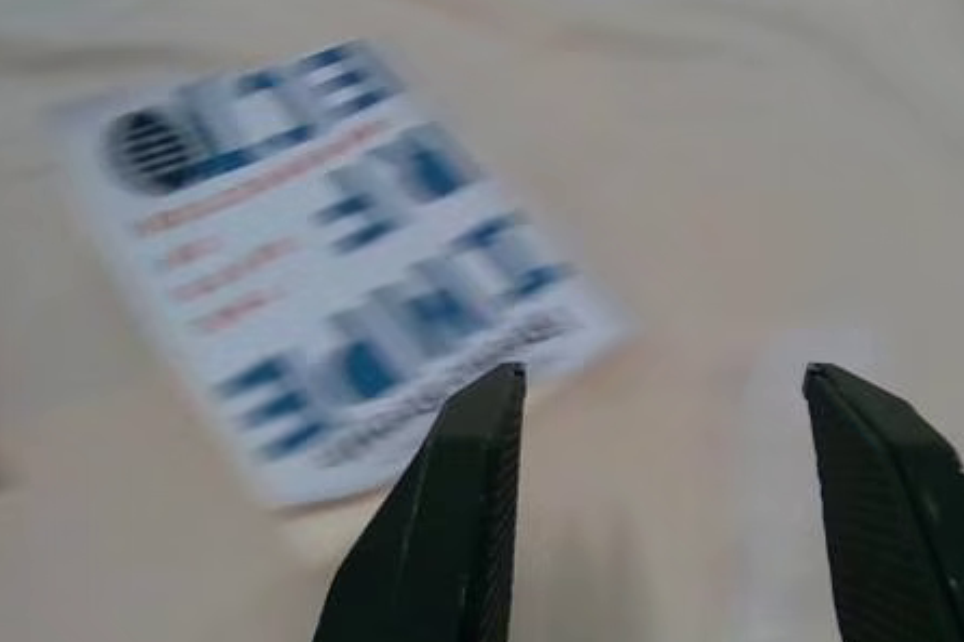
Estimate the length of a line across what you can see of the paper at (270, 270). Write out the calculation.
True span: about 14.1 cm
Edge pixels: (155, 339), (466, 156)
Span in the image = sqrt((466 - 155)^2 + (339 - 156)^2) = 361 px
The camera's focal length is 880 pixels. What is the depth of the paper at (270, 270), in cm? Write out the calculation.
Depth = focal length * true span / span in the image = 880 * 14.1 / 361 = 34.4 cm
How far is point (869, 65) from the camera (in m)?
0.397
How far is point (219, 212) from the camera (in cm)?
34.5
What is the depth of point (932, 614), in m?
0.072
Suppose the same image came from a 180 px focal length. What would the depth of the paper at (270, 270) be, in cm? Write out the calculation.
Depth = focal length * true span / span in the image = 180 * 14.1 / 361 = 7.0 cm
